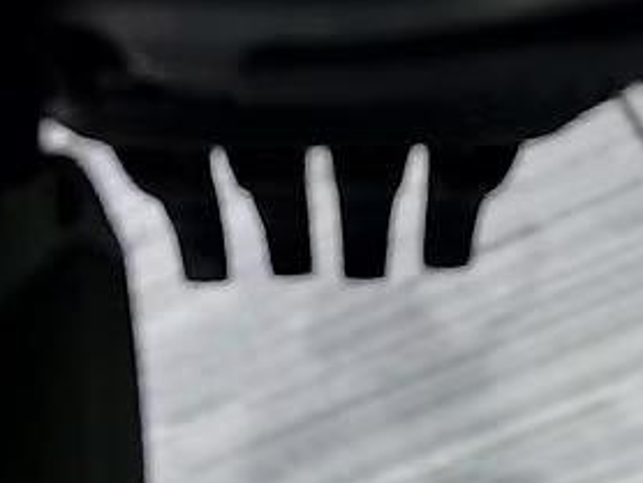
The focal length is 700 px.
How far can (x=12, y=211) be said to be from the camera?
66 mm

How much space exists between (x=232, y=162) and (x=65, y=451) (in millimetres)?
53

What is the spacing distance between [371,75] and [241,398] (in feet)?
1.856

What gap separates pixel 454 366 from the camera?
581 millimetres

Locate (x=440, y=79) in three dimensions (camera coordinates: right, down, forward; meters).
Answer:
(0.011, -0.015, 0.068)

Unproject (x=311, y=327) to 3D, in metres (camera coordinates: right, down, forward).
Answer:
(-0.009, 0.075, 0.602)

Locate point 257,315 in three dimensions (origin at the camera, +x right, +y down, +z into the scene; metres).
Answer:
(-0.056, 0.066, 0.609)

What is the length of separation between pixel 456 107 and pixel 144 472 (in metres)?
0.062

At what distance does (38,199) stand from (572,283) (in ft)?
1.841

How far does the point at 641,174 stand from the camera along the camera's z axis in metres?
0.580

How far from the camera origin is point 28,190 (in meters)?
0.068

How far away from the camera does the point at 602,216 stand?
58.0cm

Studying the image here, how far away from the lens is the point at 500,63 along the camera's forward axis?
6.4cm

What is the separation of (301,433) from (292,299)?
0.117 m

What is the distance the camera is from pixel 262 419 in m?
0.601

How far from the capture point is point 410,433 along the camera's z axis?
1.906ft

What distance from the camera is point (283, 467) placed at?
1.951 ft

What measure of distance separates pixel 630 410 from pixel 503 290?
14.3 centimetres
